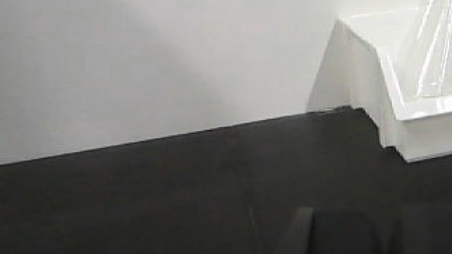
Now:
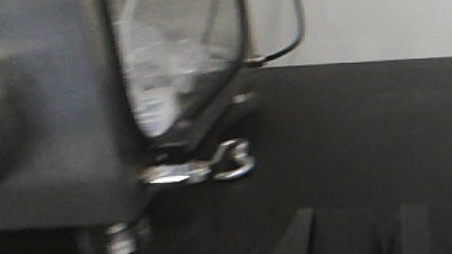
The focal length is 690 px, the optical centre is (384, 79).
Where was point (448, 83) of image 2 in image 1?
[108, 191]
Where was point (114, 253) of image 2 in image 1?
out of view
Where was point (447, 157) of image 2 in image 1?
out of view
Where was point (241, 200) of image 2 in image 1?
out of view
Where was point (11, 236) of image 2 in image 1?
out of view
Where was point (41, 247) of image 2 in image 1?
out of view
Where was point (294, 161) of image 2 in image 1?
out of view
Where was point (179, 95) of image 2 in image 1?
out of view
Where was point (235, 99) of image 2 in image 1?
out of view
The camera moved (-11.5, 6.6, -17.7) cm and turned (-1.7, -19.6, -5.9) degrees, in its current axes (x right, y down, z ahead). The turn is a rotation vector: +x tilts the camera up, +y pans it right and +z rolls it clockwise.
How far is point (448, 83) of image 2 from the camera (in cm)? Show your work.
Match in image 1: (108, 191)
Lens distortion: small
With the camera's turn undone = (108, 191) rotated by (1.7, 19.6, 5.9) degrees = (350, 147)
Disparity in x = 350 - 448 = -98 px
Pixels from centre = 350 - 384 = -34 px
Depth = (focal length * move right - pixels from centre * move ahead) / disparity = (690 * (-11.5) - (-34) * (-17.7)) / (-98) = (-7935 - 601.8) / (-98) = -8536.8 / (-98) = 87.1 cm
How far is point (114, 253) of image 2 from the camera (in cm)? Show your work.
Match in image 1: out of view, so can't triangulate
Depth ~ 53.6 cm
